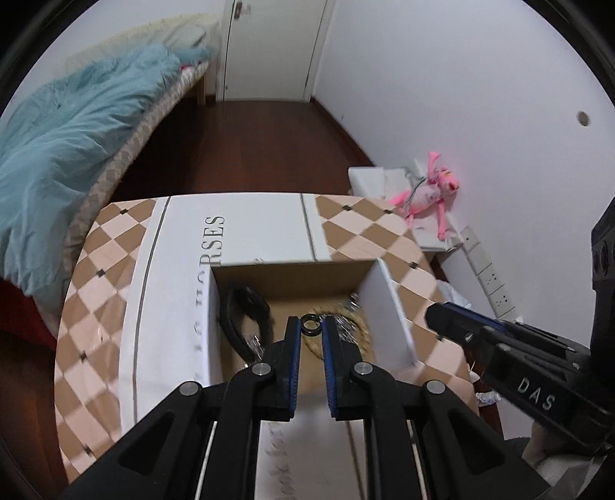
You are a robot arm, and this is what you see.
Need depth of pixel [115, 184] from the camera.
About 39.9 cm.
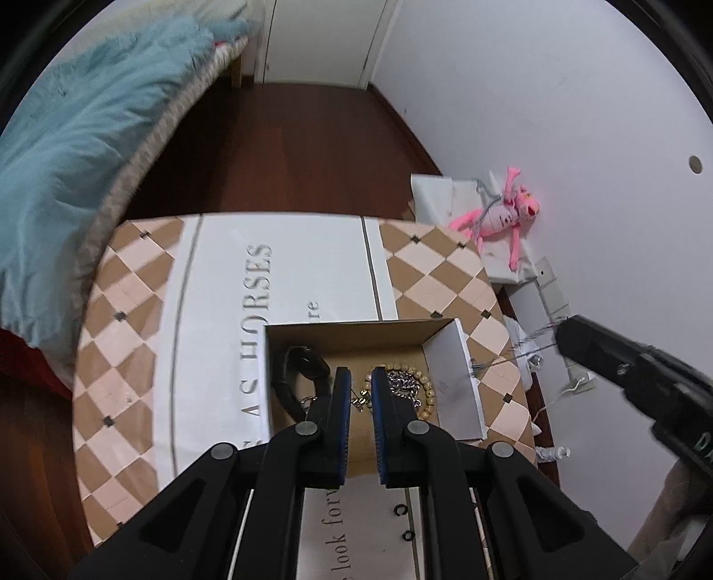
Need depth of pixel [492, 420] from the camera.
About 28.2 cm.
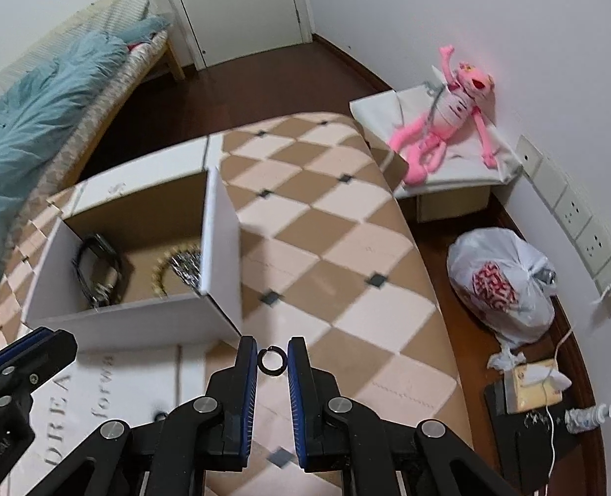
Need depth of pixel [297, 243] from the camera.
About 26.1 cm.
